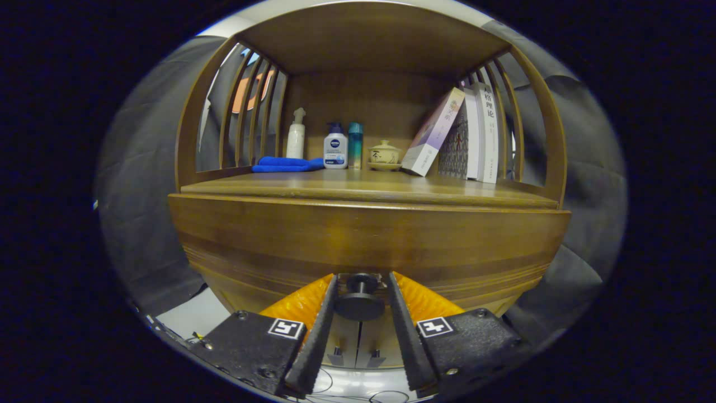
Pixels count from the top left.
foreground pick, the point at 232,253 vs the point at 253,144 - The point at 232,253.
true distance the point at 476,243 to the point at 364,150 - 39.6 centimetres.
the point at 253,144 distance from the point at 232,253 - 30.0 centimetres.
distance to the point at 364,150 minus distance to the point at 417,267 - 31.4 centimetres.
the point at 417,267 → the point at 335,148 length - 37.4 centimetres.
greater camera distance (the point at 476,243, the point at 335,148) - The point at 335,148.
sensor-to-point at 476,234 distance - 14.0 centimetres.
